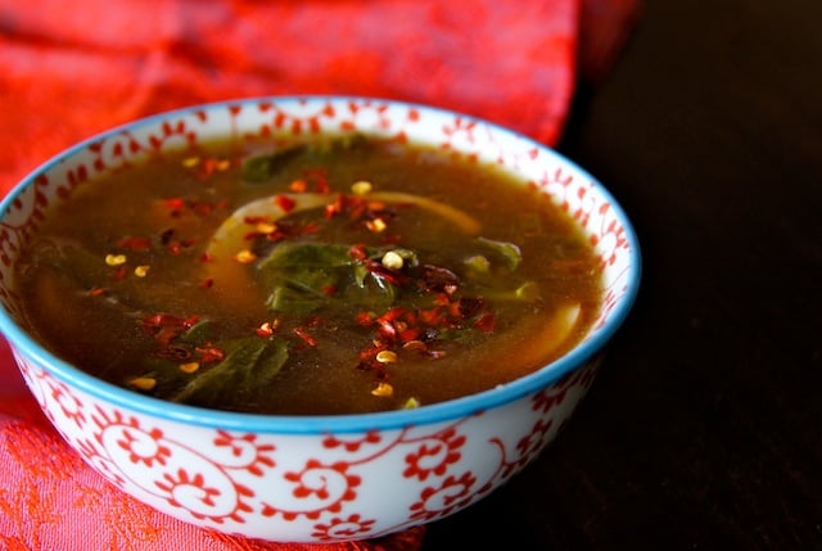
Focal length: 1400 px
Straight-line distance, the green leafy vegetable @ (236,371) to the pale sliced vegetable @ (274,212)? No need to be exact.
6 centimeters
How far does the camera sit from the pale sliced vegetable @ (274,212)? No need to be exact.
30 centimeters
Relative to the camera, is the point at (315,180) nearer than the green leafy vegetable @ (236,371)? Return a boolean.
false
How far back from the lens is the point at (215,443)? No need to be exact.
22 centimeters
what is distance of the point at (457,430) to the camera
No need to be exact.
22 centimeters
